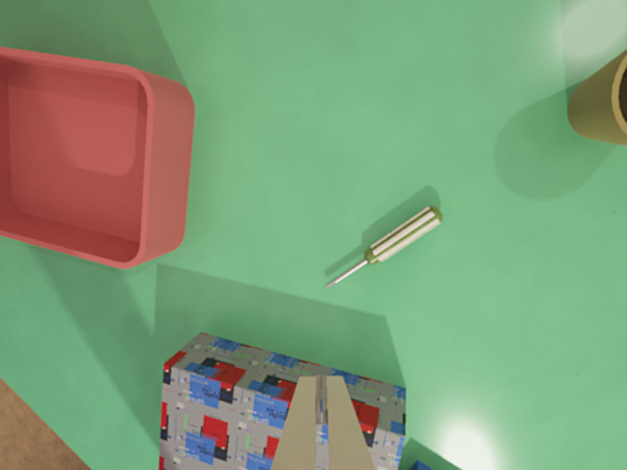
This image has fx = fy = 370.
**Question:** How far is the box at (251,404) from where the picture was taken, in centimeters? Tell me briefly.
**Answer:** The estimated depth of the box at (251,404) from the camera is 32.2 centimeters.

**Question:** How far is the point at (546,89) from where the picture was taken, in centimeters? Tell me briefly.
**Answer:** The estimated depth of the point at (546,89) from the camera is 27.8 centimeters.

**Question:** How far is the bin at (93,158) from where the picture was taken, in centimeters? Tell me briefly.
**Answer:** The estimated depth of the bin at (93,158) from the camera is 38.3 centimeters.

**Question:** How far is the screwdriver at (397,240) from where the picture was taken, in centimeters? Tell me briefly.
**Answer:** The estimated depth of the screwdriver at (397,240) from the camera is 31.2 centimeters.

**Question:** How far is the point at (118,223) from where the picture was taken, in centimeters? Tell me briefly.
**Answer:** The estimated depth of the point at (118,223) from the camera is 39.2 centimeters.

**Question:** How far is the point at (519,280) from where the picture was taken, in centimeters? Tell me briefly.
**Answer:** The estimated depth of the point at (519,280) from the camera is 30.9 centimeters.

